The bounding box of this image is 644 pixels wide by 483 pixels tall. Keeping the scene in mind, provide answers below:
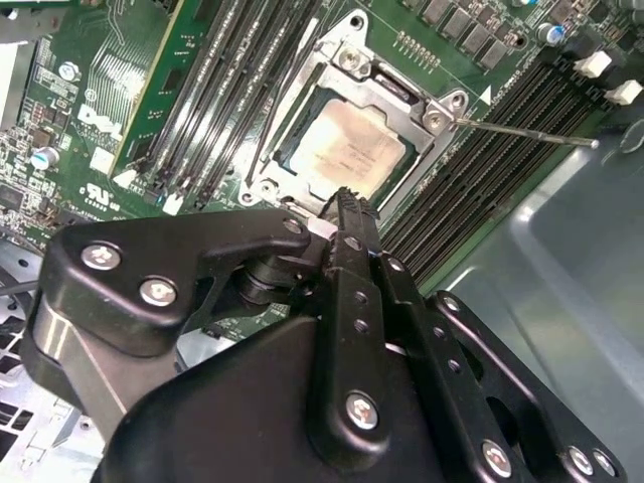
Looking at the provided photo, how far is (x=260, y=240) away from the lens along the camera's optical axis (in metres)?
0.10

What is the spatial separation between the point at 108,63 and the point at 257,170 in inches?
3.03

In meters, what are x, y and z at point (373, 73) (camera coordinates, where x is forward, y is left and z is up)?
(0.169, -0.023, 0.070)

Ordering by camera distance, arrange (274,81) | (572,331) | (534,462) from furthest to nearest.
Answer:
(274,81)
(572,331)
(534,462)

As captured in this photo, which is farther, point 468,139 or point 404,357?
point 468,139

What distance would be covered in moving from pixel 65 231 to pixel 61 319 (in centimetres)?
1.5

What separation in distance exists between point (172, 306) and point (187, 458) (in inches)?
1.00

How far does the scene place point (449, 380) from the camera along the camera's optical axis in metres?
0.08

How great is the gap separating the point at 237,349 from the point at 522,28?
17.1cm

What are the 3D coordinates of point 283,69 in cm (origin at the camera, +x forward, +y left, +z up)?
(16.9, 1.6, 7.2)

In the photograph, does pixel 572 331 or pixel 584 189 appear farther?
pixel 584 189

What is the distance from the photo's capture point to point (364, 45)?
0.537 feet

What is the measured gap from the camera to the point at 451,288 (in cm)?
22.4

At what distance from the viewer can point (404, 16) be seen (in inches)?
6.28

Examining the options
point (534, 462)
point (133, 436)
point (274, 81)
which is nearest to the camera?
point (133, 436)

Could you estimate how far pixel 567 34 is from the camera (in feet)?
0.53

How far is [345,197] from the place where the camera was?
0.16 meters

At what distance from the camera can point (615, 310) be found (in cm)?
14.1

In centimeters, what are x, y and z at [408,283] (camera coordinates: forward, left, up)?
(12.1, -2.6, -1.3)

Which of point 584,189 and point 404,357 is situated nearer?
point 404,357

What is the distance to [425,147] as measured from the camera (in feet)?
0.60

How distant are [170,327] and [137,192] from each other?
0.16m

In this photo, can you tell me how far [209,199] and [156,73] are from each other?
69 mm
